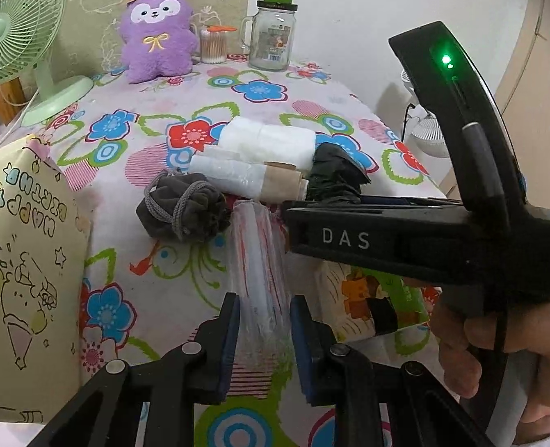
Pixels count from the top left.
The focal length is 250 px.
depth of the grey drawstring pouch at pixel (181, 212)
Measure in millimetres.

The depth of the grey drawstring pouch at pixel (181, 212) is 151 millimetres.

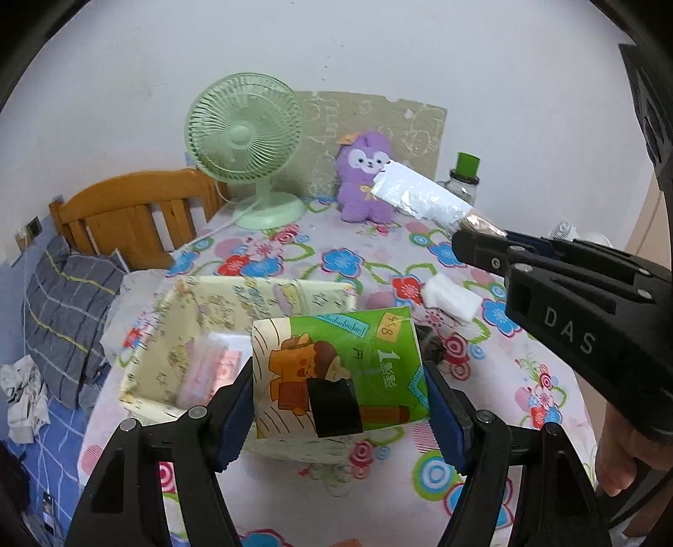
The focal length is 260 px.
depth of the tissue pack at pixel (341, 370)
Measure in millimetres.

The depth of the tissue pack at pixel (341, 370) is 99 millimetres.

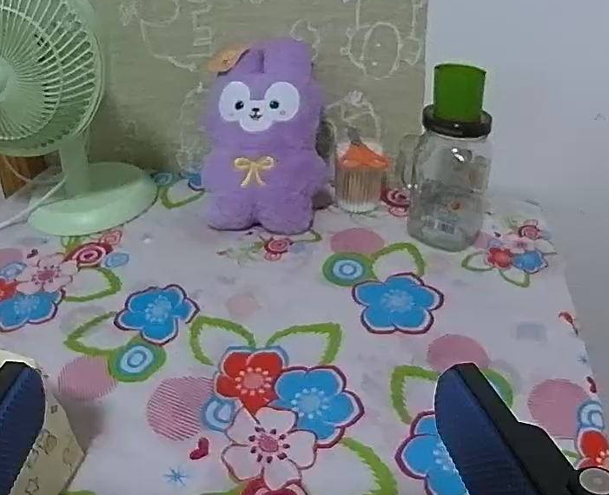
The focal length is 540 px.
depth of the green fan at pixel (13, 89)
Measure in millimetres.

The depth of the green fan at pixel (13, 89) is 451 millimetres.

